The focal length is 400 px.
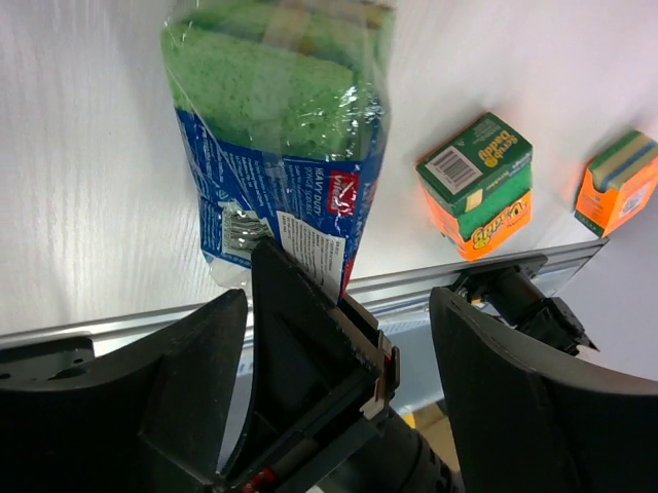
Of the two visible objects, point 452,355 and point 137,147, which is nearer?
point 452,355

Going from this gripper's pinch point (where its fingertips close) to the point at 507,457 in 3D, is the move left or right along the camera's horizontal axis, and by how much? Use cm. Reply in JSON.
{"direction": "right", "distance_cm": 3.4}

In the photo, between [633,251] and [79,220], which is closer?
[79,220]

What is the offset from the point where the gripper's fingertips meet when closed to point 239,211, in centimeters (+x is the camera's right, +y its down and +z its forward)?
(-4.4, -3.5, 3.2)

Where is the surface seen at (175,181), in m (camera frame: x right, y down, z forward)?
(-0.088, -0.037, 0.222)

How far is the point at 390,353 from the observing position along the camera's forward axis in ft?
0.69

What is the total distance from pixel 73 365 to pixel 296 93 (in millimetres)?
253

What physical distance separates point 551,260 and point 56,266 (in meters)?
0.68

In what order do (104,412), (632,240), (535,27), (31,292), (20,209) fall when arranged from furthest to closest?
(632,240) → (535,27) → (31,292) → (20,209) → (104,412)

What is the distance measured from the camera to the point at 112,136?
0.19m

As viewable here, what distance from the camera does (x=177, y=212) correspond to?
9.33 inches

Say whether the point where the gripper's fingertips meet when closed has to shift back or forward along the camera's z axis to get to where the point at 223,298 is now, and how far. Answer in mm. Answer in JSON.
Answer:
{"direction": "back", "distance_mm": 19}

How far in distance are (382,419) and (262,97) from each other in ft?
0.46

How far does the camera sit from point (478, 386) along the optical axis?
0.10 metres

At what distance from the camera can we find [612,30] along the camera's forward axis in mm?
303

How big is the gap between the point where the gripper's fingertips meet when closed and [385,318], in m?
0.36

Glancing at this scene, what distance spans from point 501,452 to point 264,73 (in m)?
0.13

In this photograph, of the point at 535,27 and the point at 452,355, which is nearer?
the point at 452,355

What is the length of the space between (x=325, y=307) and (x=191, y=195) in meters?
0.11

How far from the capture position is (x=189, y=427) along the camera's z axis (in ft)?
0.31

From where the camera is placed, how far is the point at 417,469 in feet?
0.65

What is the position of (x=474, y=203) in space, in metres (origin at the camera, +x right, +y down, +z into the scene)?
(0.104, -0.032, 0.297)

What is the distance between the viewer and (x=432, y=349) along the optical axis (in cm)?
69.0

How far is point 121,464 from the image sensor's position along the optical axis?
6.8 cm

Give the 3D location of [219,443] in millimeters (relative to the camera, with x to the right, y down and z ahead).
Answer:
(-34, 58, 118)

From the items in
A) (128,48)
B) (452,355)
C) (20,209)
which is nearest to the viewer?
(452,355)

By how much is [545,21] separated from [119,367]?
31.3 centimetres
